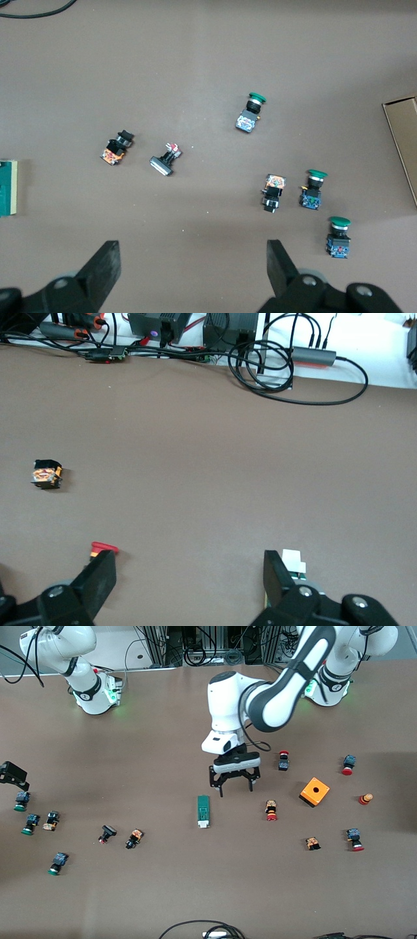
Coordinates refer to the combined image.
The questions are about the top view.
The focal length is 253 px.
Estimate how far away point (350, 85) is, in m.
0.53
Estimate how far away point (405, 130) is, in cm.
48.1
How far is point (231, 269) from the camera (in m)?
0.55
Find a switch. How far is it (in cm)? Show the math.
Pixel: (174, 153)
Edge pixels: (157, 169), (179, 149)
Span in the image = √((179 - 157)² + (169 - 149)²) = 30 px
Physical span ≈ 6.2 cm
Depth = focal length × physical span / span in the image = 253 × 6.2 / 30 = 52.3 cm
